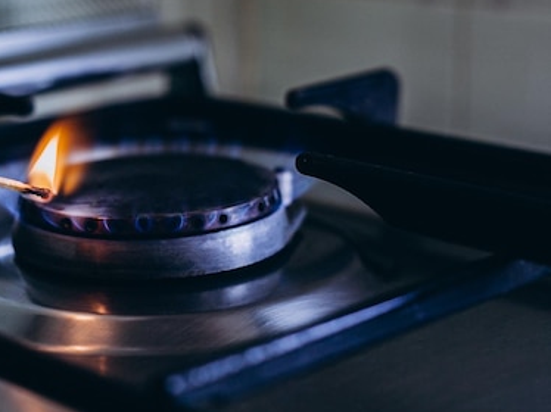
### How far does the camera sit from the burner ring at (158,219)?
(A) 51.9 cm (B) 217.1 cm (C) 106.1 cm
(A)

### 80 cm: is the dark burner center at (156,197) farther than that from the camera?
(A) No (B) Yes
(A)

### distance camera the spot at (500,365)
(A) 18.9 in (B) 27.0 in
(A)

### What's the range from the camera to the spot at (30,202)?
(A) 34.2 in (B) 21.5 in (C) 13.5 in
(B)

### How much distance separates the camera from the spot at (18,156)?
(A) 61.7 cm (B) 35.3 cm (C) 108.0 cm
(A)

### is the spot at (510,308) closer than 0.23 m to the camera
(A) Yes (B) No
(B)

